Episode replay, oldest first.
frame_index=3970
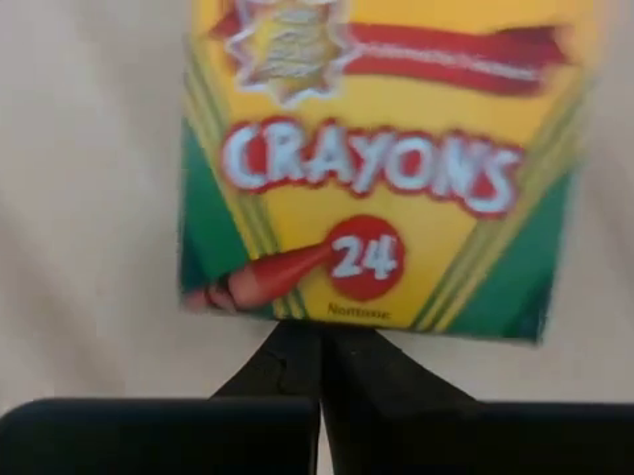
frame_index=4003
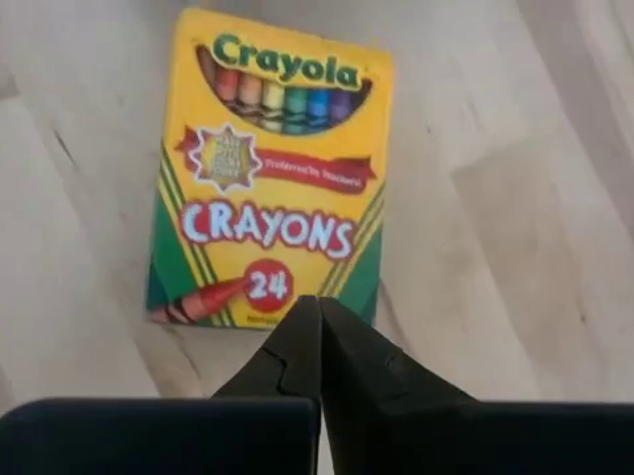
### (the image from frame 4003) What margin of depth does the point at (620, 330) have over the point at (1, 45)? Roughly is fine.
63 millimeters more distance.

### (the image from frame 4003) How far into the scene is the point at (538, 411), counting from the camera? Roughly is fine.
The camera is 36 millimeters from the point at (538, 411).

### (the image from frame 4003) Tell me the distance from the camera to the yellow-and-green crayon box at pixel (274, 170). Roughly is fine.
123 millimeters, roughly.

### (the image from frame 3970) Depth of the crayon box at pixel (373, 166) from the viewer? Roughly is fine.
72 millimeters.

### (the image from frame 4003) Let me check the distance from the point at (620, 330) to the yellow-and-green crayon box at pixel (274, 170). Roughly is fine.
It comes to 175 millimeters.

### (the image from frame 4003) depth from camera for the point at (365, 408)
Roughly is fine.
Estimated at 65 millimeters.

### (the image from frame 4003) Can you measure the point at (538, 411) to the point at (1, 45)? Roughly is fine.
Somewhere around 177 millimeters.

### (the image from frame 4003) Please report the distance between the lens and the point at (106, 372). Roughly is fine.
Around 139 millimeters.

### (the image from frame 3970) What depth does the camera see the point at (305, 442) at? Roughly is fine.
Its depth is about 34 millimeters.

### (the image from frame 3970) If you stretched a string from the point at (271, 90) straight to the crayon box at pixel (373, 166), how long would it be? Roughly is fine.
I'd say 21 millimeters.

